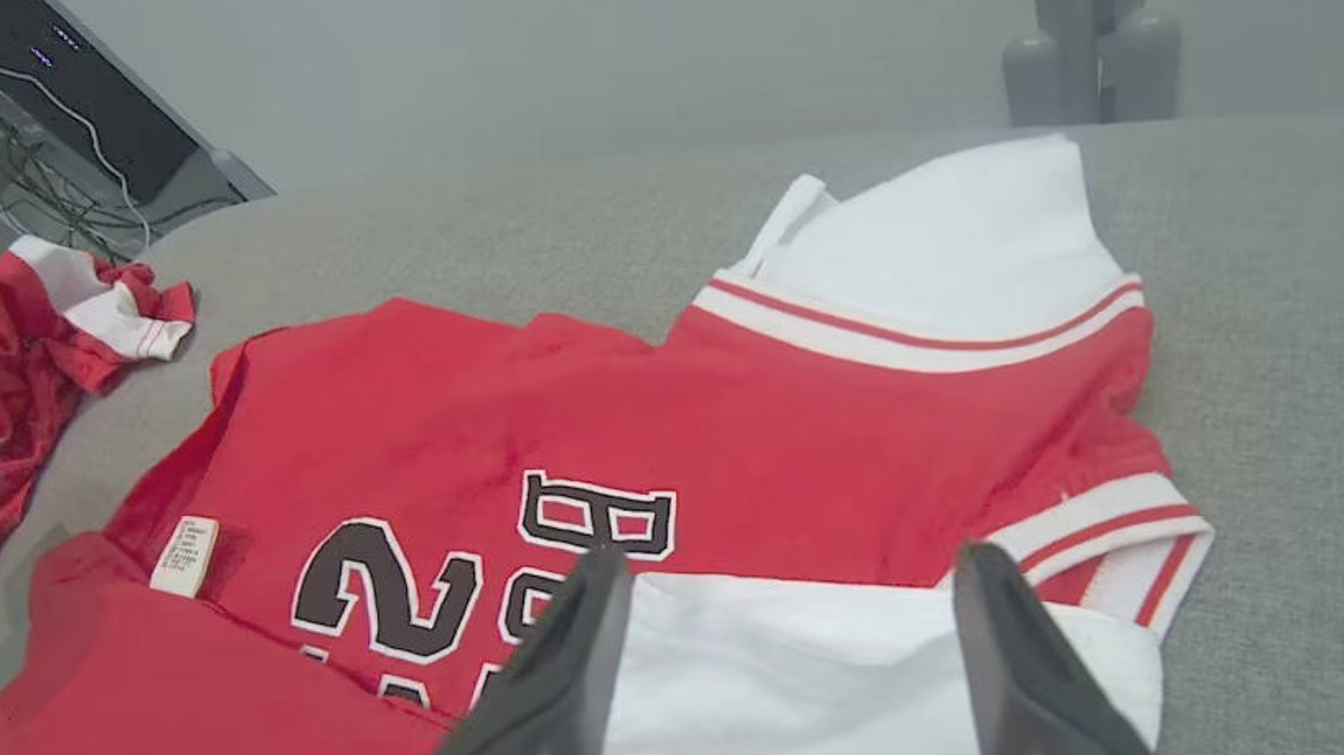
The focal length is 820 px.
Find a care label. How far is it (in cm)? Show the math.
Position in the image: (183, 564)
Edge pixels: (172, 593), (197, 518)
Apparent size = sqrt((197 - 172)^2 + (593 - 518)^2) = 79 px
Actual size ≈ 3.0 cm
Distance = focal length * actual size / apparent size = 820 * 3.0 / 79 = 31.1 cm
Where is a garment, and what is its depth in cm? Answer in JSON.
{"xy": [866, 416], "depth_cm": 24.9}
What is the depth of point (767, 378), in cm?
26.7
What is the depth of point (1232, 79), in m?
0.56
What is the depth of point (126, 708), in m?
0.29
